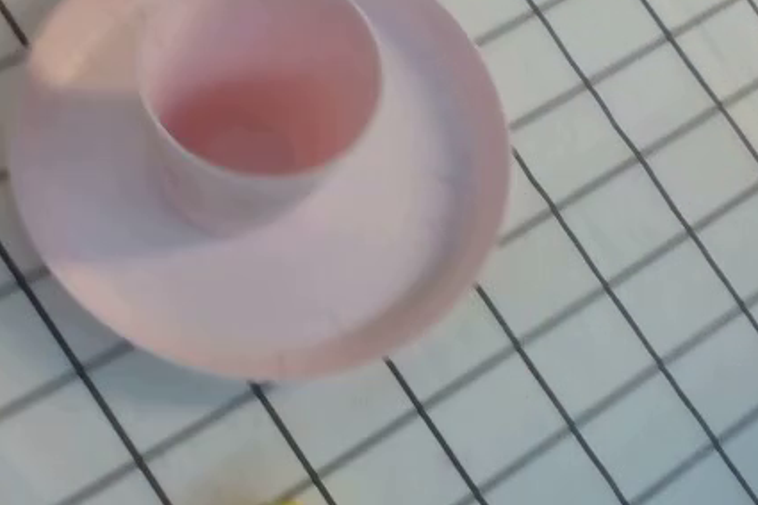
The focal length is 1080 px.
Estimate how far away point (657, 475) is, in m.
0.428
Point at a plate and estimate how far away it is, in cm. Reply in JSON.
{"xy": [395, 263], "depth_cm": 42.0}
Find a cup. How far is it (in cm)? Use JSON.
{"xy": [259, 95], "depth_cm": 40.5}
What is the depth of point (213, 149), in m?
0.411
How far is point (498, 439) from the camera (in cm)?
41.4
